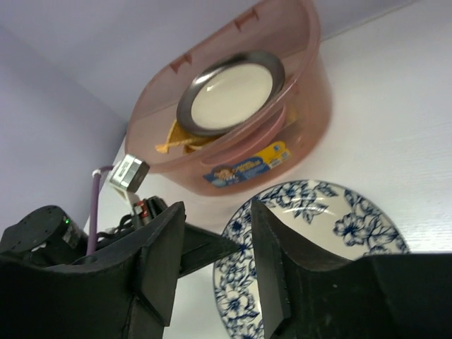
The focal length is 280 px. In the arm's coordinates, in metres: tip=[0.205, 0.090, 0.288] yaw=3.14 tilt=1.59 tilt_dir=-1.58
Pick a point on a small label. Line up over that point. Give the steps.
Small label: pixel (247, 166)
Going straight down, the gripper lands at: (358, 314)
Error right in the image ≈ -0.083 m
Error up in the image ≈ 0.208 m
Image right, in the arm's axes = (cos(yaw), sin(yaw)) = (cos(3.14), sin(3.14)) = (-1.000, 0.002)
Image up, in the arm's axes = (-sin(yaw), cos(yaw)) = (-0.002, -1.000)
Move = error right × image right + error up × image up = -0.083 × (-1.000, 0.002) + 0.208 × (-0.002, -1.000) = (0.083, -0.208) m
New position = tip + move = (0.205, 0.090) + (0.083, -0.208) = (0.288, -0.118) m
Length of the move = √(0.083² + (-0.208)²) = 0.224 m
Lined up to begin with (within 0.02 m)? 0.224 ≥ 0.02, so no
